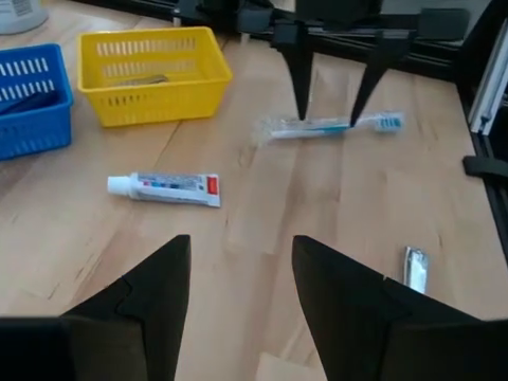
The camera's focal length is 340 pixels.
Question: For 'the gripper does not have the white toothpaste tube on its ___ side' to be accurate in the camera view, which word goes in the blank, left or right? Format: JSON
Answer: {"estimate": "right"}

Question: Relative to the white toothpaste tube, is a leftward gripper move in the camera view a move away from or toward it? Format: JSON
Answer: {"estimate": "toward"}

